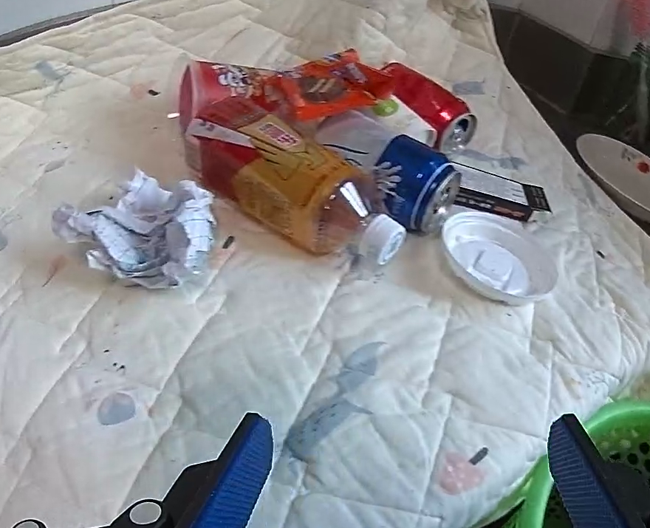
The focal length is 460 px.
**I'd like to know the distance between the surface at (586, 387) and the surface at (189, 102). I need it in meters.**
0.386 m

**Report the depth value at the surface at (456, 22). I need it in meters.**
0.505 m

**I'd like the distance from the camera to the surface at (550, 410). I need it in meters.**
0.252 m

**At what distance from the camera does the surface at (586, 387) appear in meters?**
0.266 m

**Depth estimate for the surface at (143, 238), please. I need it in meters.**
0.261 m

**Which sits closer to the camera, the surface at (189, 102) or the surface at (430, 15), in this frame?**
the surface at (189, 102)

